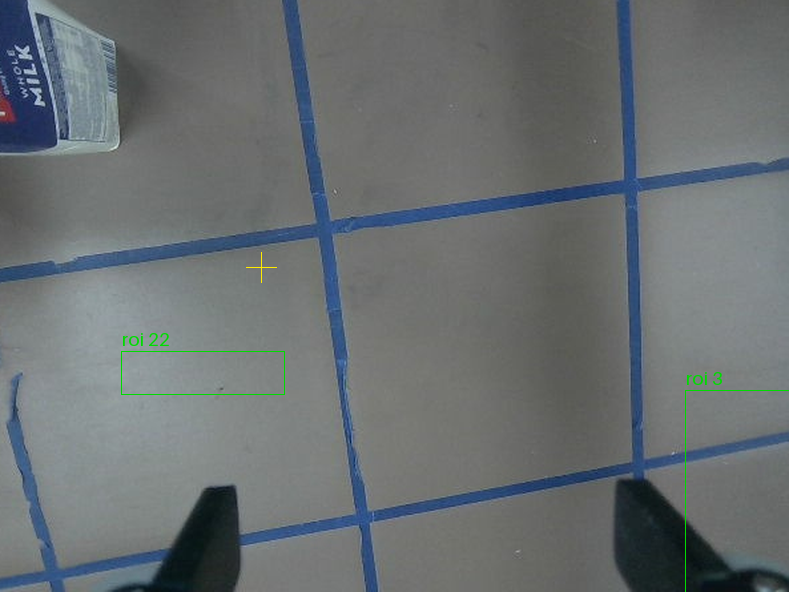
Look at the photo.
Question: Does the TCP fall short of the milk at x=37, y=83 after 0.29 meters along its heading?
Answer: no

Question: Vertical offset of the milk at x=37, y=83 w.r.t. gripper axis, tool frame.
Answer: 0.133 meters up

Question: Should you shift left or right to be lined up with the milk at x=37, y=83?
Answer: left

